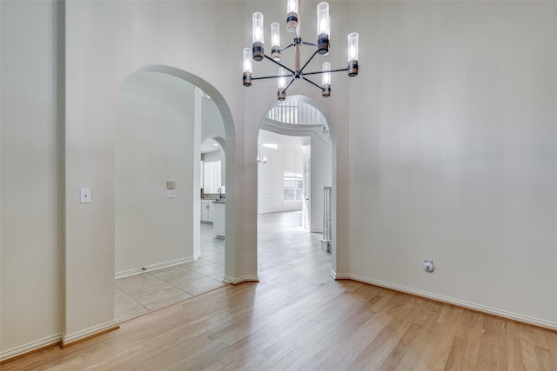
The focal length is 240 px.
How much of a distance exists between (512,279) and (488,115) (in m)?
1.56

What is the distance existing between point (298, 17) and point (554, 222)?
272 centimetres

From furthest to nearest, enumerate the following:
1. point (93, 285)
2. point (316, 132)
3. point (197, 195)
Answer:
1. point (316, 132)
2. point (197, 195)
3. point (93, 285)

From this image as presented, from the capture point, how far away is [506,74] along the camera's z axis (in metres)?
2.31

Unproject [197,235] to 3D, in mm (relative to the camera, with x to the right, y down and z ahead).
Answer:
(-1450, 894, 4402)

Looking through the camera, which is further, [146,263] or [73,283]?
[146,263]

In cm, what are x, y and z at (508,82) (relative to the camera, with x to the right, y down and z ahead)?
(217, -97, 230)

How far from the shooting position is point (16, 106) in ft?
5.72

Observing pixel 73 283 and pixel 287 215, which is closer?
pixel 73 283

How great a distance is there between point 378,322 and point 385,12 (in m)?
3.50

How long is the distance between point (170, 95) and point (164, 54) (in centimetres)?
147

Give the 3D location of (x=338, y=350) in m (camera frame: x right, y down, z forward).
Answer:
(0.45, 1.22, 1.81)

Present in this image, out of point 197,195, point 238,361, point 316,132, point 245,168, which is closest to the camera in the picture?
point 238,361

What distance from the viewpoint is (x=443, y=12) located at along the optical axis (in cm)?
264

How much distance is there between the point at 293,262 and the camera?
13.0ft

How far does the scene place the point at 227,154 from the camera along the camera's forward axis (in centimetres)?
310

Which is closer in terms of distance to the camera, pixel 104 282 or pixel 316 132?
pixel 104 282

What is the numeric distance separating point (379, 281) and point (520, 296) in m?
1.26

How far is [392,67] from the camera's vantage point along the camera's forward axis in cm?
295

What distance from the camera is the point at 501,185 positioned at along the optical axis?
7.59 feet

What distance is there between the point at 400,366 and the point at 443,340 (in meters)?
0.57

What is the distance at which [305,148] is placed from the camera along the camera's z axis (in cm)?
834

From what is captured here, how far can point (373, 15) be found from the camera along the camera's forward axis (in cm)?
310
